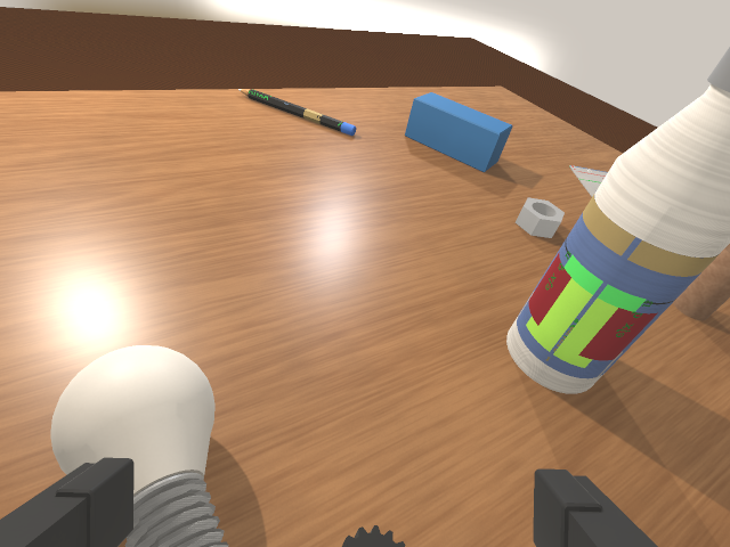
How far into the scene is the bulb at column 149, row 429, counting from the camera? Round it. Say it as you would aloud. Five inches
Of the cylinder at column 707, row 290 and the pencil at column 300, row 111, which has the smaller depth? The cylinder
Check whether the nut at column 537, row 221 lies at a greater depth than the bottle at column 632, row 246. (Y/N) Y
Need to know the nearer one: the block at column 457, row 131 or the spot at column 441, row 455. The spot at column 441, row 455
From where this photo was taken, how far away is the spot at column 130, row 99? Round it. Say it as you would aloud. Sixteen inches
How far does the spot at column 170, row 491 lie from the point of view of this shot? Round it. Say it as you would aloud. Five inches
